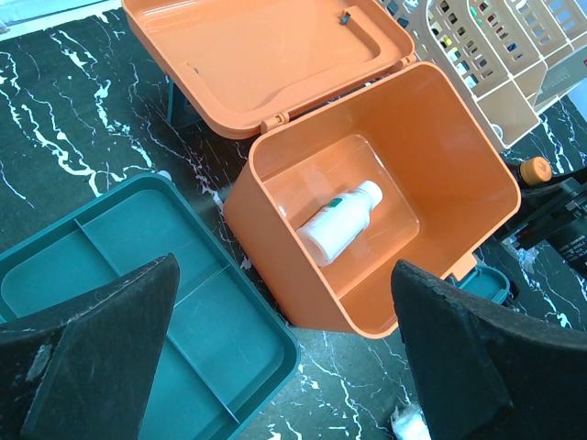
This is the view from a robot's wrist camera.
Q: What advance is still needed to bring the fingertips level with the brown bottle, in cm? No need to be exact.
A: 21 cm
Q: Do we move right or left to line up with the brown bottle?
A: right
